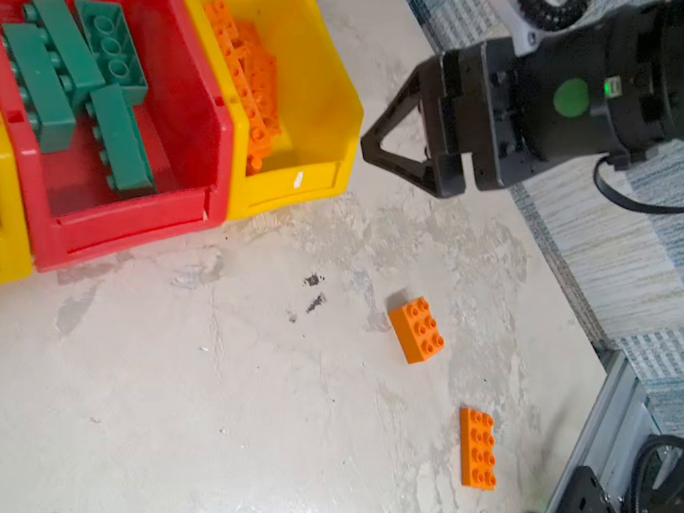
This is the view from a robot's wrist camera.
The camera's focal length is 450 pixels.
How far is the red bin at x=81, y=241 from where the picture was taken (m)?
That's 0.237 m.
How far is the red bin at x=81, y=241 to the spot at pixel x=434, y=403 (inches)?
It's about 12.7 in.
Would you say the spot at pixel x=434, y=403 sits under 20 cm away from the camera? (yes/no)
No
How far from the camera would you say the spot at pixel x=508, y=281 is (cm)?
55.9 cm or so.
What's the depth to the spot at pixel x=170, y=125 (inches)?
Roughly 12.0 in from the viewpoint.
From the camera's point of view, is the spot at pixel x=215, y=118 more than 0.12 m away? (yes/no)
Yes
